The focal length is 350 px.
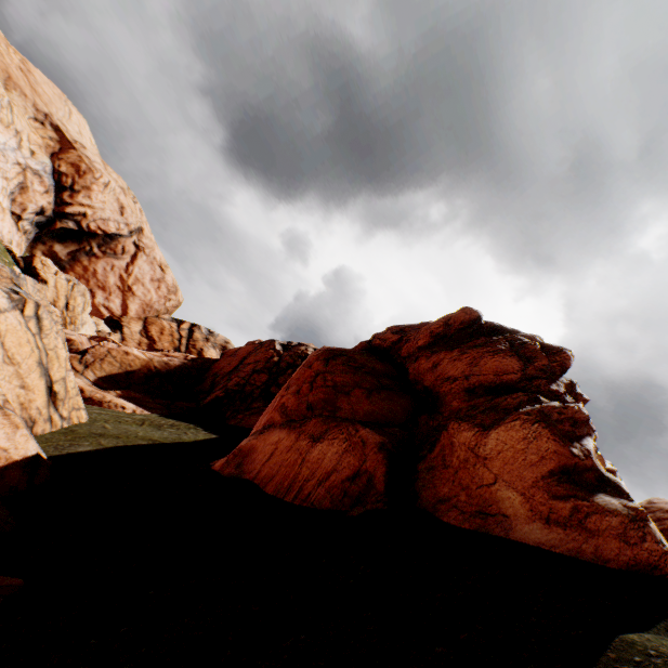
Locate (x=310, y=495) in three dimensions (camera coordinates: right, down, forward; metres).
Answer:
(-0.67, 4.68, 10.03)

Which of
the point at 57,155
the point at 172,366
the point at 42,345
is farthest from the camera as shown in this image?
the point at 57,155

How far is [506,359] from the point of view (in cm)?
997

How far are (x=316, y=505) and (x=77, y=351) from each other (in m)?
28.1

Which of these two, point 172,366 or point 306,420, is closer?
point 306,420

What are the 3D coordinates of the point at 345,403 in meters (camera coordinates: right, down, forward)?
(0.44, 2.46, 12.25)

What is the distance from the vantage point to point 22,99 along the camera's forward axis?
43080 millimetres

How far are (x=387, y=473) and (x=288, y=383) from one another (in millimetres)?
6135

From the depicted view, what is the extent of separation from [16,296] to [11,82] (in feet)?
157

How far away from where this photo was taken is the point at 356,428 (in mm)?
10492

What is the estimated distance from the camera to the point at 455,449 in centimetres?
836

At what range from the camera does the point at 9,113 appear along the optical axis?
37150 mm

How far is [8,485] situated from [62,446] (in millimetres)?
4426

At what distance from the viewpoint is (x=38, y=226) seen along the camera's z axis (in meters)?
44.1

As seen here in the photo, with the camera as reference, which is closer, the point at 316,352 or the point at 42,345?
the point at 316,352

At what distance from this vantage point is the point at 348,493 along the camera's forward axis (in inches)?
381

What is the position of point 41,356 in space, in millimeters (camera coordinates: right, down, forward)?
(-13160, 1044, 15669)

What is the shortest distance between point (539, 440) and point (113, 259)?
199 feet

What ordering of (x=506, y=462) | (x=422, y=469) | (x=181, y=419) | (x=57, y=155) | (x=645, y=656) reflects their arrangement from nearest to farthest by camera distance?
(x=645, y=656), (x=506, y=462), (x=422, y=469), (x=181, y=419), (x=57, y=155)

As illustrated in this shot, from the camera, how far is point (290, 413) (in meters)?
12.9

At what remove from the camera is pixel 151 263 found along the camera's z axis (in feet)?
188

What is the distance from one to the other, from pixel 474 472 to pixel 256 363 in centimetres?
2690

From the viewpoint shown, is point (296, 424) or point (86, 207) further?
point (86, 207)
